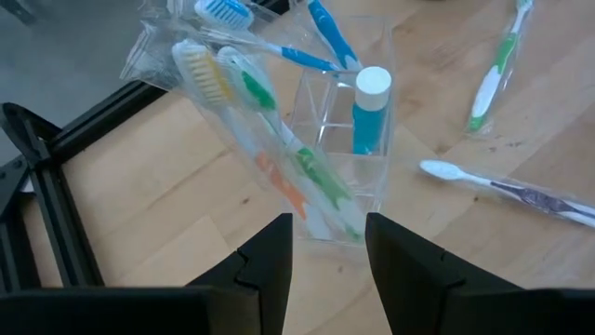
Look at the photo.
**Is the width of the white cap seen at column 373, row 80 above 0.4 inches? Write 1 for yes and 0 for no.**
1

